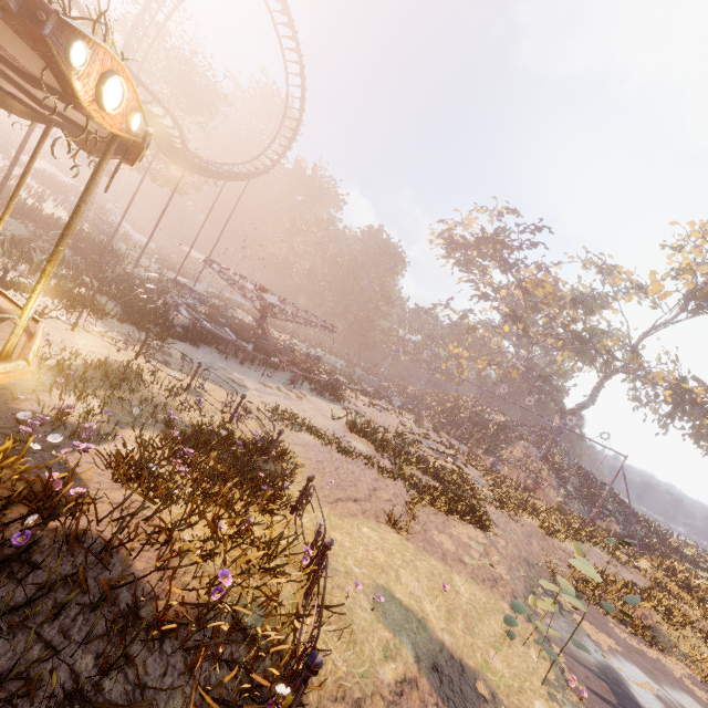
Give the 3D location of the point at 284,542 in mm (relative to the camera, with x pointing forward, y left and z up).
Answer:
(5973, 1167, -3182)

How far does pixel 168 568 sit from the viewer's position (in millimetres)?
3732

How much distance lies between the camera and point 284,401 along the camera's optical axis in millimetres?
15820

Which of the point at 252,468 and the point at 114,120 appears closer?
the point at 114,120

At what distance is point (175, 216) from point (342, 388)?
224 ft

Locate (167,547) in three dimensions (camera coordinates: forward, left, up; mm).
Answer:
(3912, 2060, -2133)

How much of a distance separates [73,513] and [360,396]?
86.7 ft

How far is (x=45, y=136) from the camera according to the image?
6.72 metres

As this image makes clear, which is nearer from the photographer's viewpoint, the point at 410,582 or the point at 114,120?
the point at 114,120

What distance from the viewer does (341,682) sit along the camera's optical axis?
14.6 feet

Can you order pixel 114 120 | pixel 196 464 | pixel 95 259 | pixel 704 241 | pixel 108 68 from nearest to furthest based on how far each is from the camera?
pixel 108 68
pixel 114 120
pixel 196 464
pixel 95 259
pixel 704 241

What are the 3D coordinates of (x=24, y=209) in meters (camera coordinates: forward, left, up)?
(22.66, 21.06, 9.24)

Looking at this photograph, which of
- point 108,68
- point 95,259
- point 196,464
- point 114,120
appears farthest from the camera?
point 95,259

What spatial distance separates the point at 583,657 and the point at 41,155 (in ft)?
247

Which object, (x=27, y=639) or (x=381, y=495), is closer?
(x=27, y=639)

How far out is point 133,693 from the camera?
2852 mm

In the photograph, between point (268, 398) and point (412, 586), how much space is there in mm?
9685

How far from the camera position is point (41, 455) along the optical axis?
205 inches

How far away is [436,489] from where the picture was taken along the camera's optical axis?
13523 mm

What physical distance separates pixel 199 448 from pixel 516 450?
123ft

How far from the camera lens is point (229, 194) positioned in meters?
76.2

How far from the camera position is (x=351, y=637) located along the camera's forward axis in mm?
5012

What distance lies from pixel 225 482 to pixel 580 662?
953 cm
